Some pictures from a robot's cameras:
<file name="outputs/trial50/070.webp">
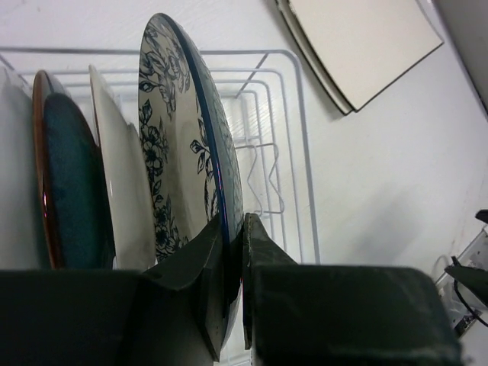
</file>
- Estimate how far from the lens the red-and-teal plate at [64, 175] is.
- Approximately 167 mm.
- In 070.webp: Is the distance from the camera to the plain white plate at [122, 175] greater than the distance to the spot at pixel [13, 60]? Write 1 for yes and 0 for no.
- 0
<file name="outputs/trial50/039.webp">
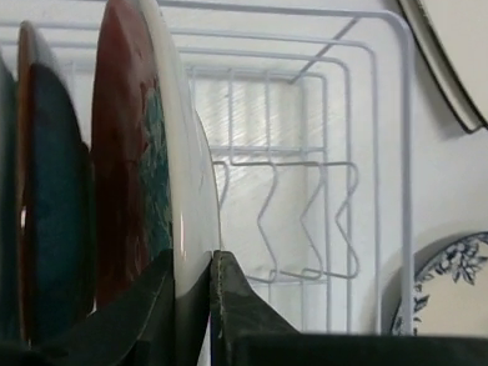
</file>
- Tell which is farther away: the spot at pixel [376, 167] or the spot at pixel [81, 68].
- The spot at pixel [376, 167].
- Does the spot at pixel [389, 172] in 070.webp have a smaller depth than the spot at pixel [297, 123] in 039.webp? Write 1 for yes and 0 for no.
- 0
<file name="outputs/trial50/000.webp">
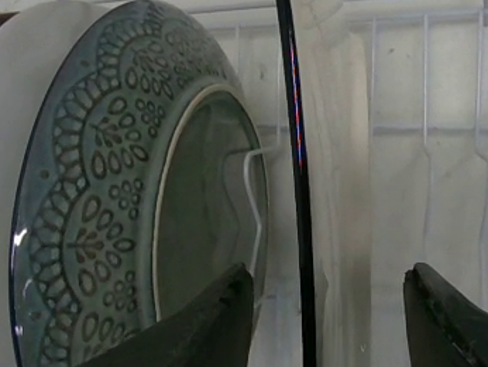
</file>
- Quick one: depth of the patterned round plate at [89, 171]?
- Approximately 184 mm.
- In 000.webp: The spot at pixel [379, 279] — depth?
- Approximately 341 mm.
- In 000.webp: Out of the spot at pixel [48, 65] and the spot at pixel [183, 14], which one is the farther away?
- The spot at pixel [183, 14].
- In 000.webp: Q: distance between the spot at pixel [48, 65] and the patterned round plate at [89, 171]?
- Approximately 44 mm.
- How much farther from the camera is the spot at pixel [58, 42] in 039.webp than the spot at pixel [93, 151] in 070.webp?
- 154 mm.
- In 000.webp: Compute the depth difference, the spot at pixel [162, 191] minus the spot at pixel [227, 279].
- Approximately 71 mm.
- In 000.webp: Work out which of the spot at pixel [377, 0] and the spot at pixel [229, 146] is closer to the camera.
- The spot at pixel [229, 146].
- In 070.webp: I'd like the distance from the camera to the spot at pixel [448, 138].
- Approximately 522 mm.
